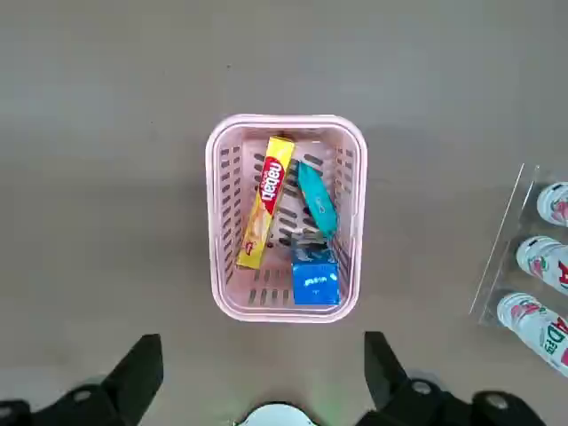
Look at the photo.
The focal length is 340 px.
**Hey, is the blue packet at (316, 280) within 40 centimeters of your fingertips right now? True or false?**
True.

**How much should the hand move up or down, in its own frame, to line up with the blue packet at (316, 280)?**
6.1 centimeters down.

